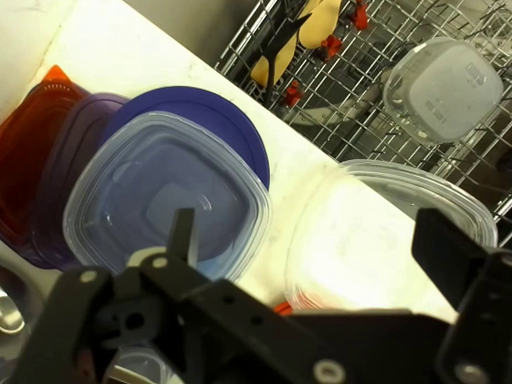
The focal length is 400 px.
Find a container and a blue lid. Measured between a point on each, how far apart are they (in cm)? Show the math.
Container: pixel (164, 168), depth ≈ 43.8 cm
Blue lid: pixel (193, 103), depth ≈ 42.2 cm
Difference across the image ≈ 7.5 cm
Depth difference = 43.8 − 42.2 = 1.6 cm
Total distance = √(difference across the image² + depth difference²) = √(7.5² + 1.6²) = 7.7 cm
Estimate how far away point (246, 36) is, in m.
0.738
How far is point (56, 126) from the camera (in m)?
0.464
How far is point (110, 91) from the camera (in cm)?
46.7
